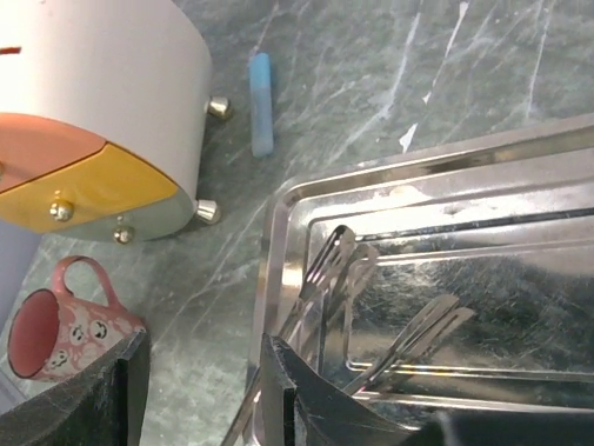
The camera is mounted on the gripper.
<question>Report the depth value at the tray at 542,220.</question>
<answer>About 34.3 centimetres</answer>
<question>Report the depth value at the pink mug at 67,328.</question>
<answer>About 47.2 centimetres</answer>
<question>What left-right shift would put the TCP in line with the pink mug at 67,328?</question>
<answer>14.0 centimetres left</answer>
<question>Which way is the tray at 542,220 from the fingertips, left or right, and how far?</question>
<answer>22.1 centimetres right</answer>
